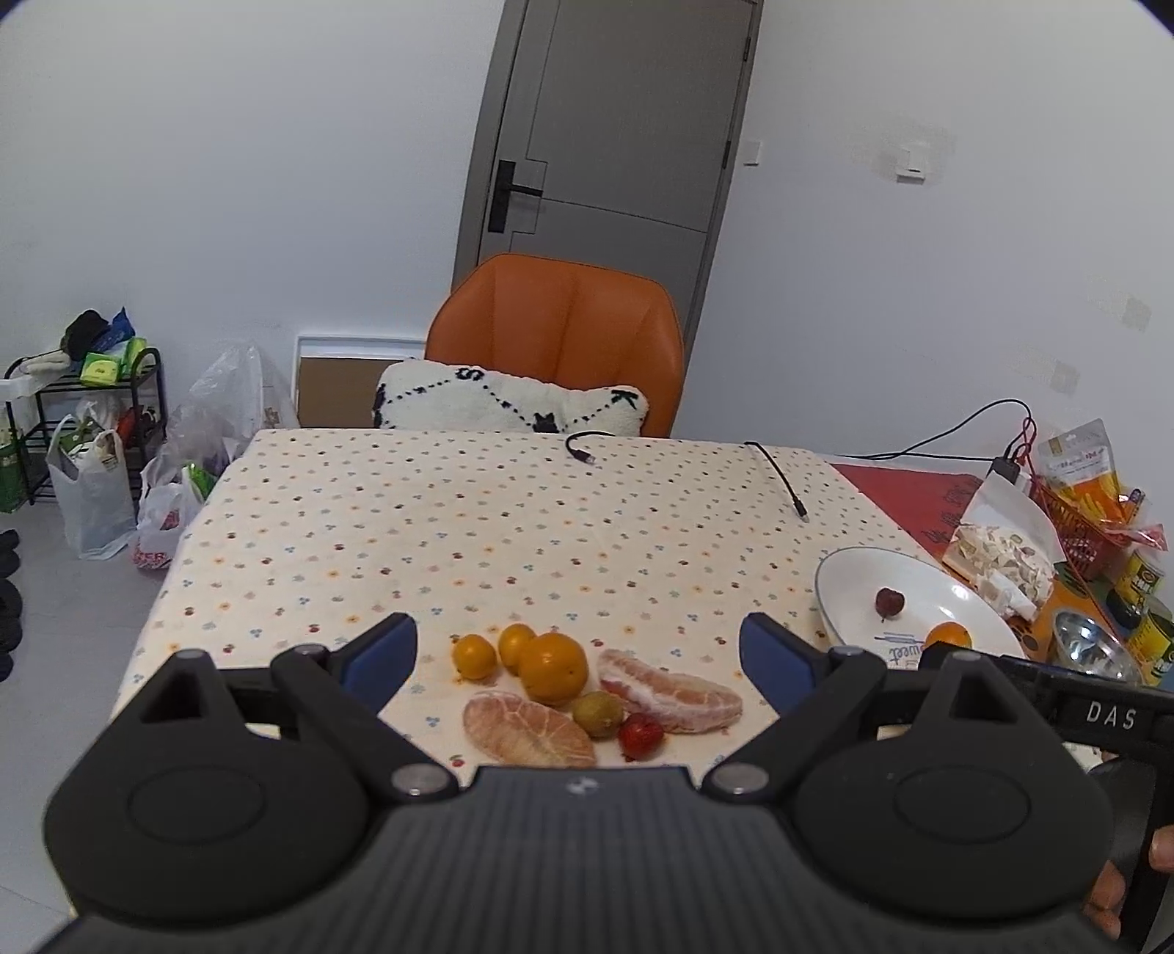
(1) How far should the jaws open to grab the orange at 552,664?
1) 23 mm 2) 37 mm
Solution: 2)
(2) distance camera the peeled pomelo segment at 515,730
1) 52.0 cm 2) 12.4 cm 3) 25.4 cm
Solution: 3)
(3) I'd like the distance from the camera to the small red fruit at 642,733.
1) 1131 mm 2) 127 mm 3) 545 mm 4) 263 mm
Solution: 4)
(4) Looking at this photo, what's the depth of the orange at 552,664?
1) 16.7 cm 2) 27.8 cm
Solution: 2)
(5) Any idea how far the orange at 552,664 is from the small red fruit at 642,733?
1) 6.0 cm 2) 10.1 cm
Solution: 1)
